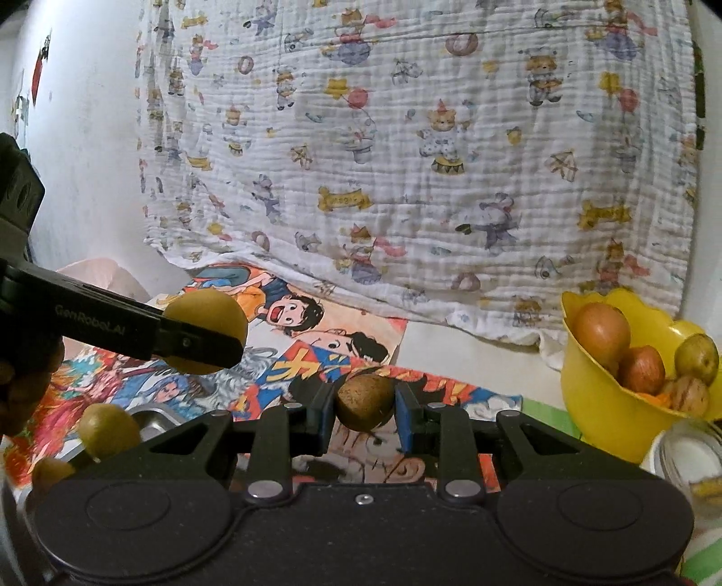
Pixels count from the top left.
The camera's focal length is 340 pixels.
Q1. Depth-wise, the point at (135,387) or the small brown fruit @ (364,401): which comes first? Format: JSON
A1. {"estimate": "small brown fruit @ (364,401)"}

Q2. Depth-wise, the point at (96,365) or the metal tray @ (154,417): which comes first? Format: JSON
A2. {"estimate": "metal tray @ (154,417)"}

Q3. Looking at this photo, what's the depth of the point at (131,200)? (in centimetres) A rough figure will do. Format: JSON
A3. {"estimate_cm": 70}

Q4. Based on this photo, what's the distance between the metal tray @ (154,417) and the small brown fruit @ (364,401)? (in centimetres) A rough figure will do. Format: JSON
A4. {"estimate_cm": 25}

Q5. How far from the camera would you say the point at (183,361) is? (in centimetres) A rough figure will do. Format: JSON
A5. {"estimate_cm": 16}

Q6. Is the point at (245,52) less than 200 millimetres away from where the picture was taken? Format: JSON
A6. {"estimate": false}

